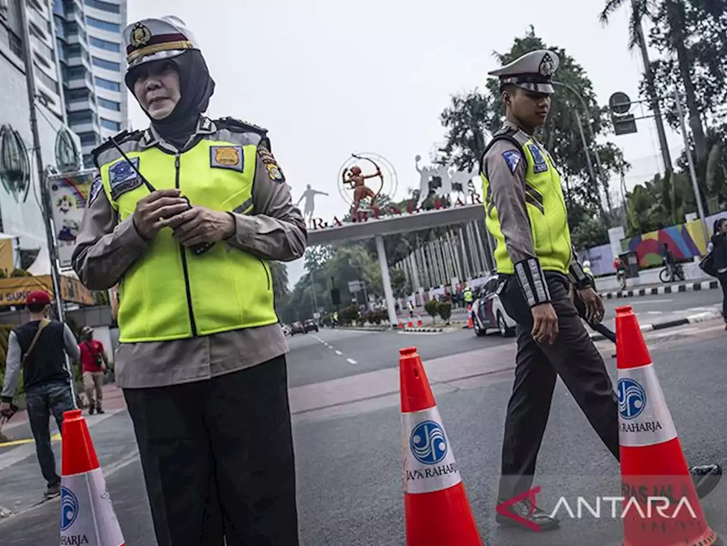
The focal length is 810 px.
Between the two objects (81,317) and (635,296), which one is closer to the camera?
(635,296)

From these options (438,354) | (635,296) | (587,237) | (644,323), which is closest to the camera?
(644,323)

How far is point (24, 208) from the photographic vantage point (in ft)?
106

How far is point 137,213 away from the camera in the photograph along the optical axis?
2.09 meters

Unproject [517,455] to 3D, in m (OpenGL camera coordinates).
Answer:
(0.65, -0.76, -3.39)

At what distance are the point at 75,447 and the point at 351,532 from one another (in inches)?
71.8

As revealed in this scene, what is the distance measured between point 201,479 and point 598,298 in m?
1.98

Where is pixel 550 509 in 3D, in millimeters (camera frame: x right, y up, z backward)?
(834, -1053, -3601)

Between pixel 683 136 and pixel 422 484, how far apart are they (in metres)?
25.6

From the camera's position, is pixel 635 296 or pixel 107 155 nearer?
pixel 107 155

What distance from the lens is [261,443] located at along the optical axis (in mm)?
2174

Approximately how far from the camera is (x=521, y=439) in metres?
3.39

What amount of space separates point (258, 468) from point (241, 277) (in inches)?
20.3

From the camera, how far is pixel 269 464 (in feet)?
7.17

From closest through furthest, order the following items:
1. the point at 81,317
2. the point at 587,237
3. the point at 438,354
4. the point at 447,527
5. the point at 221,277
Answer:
the point at 221,277 → the point at 447,527 → the point at 438,354 → the point at 81,317 → the point at 587,237

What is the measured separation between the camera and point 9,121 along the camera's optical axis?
32011 mm

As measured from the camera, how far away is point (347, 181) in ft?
111

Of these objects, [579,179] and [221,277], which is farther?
[579,179]

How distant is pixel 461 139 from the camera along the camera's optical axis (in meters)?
51.3

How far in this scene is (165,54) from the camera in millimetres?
2243

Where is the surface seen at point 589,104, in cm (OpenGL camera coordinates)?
(1280, 954, -4574)

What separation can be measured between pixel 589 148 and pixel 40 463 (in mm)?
43287

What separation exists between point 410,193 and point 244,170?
70.4 m
